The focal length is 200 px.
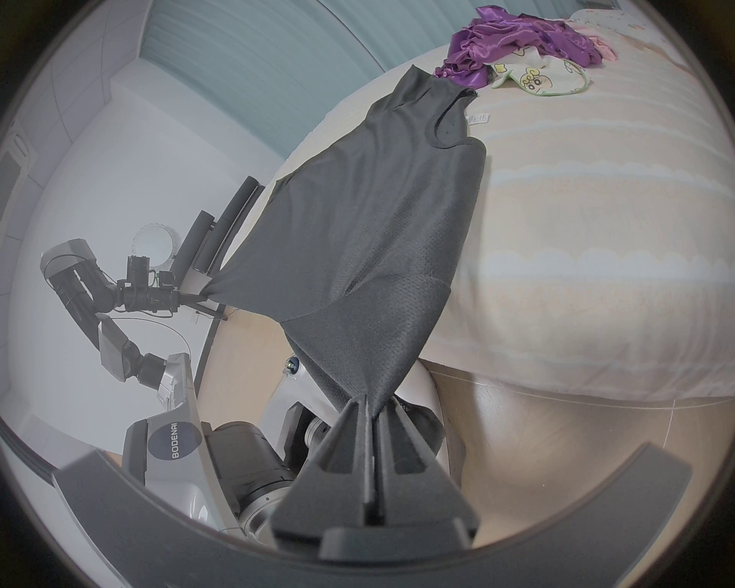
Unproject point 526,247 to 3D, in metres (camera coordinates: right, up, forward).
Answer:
(0.095, 0.028, 0.098)

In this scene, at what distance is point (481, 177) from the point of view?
0.13 metres

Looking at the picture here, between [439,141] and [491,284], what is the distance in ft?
0.57

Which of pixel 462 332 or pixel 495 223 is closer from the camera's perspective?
pixel 495 223

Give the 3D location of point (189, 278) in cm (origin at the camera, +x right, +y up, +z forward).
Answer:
(-193.0, 17.0, 169.6)

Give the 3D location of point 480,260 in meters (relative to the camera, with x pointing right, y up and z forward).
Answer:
(0.072, 0.021, 0.115)

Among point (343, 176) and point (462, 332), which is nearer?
point (462, 332)

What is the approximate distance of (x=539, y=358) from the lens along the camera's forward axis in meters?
0.11

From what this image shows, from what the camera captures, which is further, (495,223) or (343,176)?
(343,176)

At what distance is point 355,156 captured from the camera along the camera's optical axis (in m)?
0.30

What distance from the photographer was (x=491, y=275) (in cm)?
11.0

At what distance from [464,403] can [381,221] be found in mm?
464

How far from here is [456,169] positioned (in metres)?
0.14

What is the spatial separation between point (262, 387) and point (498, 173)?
125.9cm

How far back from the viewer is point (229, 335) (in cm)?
163.7

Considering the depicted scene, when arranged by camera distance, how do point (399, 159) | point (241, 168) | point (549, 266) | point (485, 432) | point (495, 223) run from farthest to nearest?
point (241, 168), point (485, 432), point (399, 159), point (495, 223), point (549, 266)

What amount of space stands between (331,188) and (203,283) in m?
2.33

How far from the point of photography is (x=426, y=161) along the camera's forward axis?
0.17 metres

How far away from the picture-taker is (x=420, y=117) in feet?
0.73

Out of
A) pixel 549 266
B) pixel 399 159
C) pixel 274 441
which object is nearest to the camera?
pixel 549 266

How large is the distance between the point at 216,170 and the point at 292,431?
2537 millimetres

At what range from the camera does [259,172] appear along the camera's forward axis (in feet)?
6.38

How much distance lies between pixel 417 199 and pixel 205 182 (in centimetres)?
253.9
